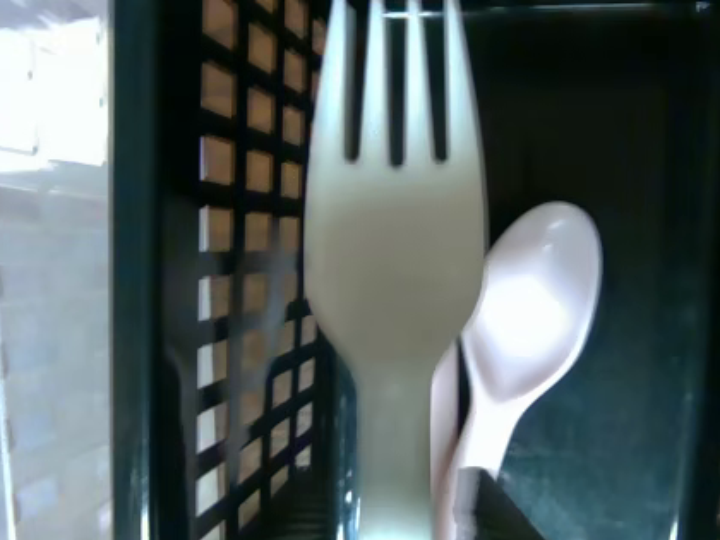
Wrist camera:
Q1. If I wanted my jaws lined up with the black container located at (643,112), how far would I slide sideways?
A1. For the black container located at (643,112): 6.7 centimetres right.

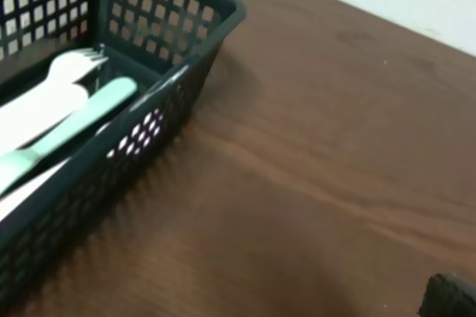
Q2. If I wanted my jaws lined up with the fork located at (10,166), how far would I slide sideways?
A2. For the fork located at (10,166): 10.6 centimetres left.

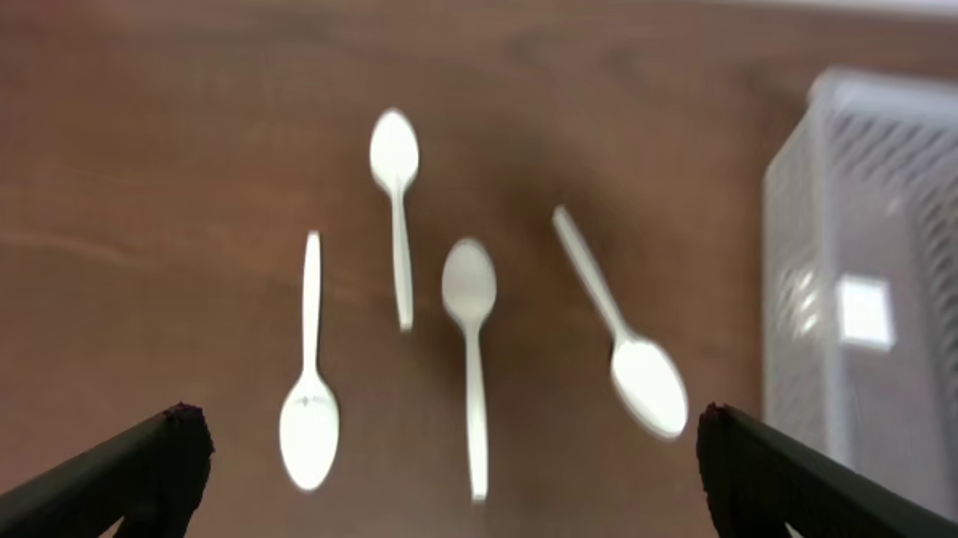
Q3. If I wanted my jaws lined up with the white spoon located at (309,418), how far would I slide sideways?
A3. For the white spoon located at (309,418): 8.7 centimetres left.

